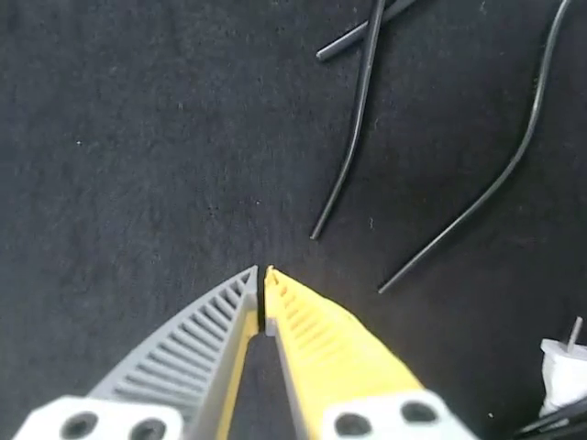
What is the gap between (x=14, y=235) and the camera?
176mm

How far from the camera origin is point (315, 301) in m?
0.115

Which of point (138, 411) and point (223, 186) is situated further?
point (223, 186)

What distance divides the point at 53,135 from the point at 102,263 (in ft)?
0.182

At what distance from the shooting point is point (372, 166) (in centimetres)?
16.3

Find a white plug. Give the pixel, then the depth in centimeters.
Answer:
(561, 376), 16.0 centimeters

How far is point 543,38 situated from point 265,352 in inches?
6.35

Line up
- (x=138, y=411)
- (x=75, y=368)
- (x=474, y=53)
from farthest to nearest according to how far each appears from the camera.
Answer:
1. (x=75, y=368)
2. (x=474, y=53)
3. (x=138, y=411)

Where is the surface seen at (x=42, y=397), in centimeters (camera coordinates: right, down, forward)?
(-10.7, 8.1, 18.6)

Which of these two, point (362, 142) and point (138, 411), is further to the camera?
point (362, 142)

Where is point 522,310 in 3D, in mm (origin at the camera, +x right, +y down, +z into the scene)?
(95, 38, 167)

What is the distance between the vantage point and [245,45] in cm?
15.9

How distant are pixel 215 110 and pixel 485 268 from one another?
123 mm

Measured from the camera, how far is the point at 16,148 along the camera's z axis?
17.1cm

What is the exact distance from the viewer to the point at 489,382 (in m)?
0.172

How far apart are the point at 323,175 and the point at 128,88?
0.084 meters

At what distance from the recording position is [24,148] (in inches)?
6.71

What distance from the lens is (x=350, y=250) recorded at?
0.168 meters
